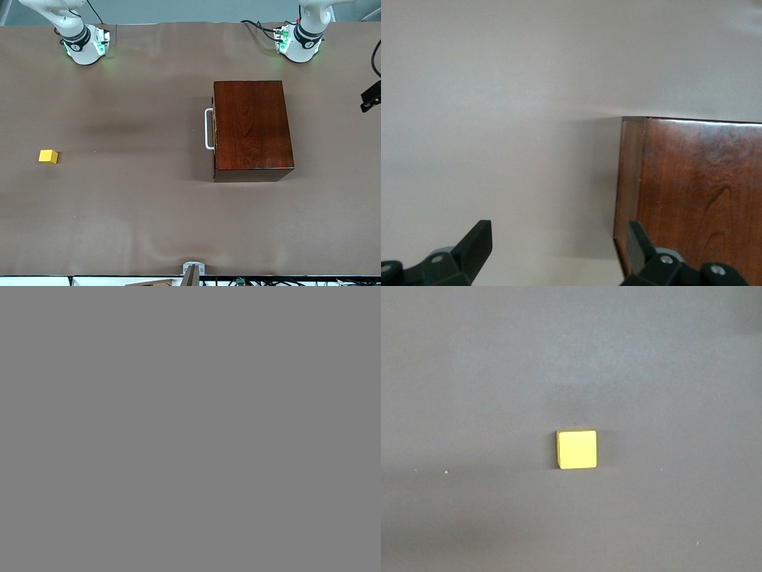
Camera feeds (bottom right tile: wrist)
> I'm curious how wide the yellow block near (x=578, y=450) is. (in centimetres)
5.6
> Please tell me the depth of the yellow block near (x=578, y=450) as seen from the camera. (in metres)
0.571
